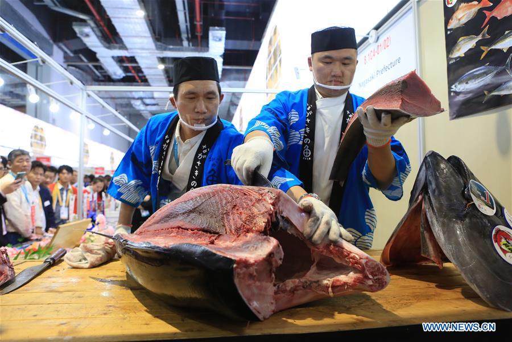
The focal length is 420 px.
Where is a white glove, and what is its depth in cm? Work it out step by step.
Pixel: (379, 127)
Edge pixels: (360, 122), (409, 121)
Apparent span = √((409 − 360)² + (122 − 121)²) = 49 px
Real span ≈ 16.8 cm
Depth = focal length × real span ÷ apparent span = 420 × 16.8 ÷ 49 = 144.0 cm
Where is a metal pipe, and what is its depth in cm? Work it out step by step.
Pixel: (170, 89)
Edge pixels: (87, 87), (281, 90)
Apparent span = √((281 − 87)² + (90 − 87)²) = 194 px
Real span ≈ 206.3 cm
Depth = focal length × real span ÷ apparent span = 420 × 206.3 ÷ 194 = 446.6 cm
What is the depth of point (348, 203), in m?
1.858
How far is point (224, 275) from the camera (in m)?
0.955
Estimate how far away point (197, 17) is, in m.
6.074
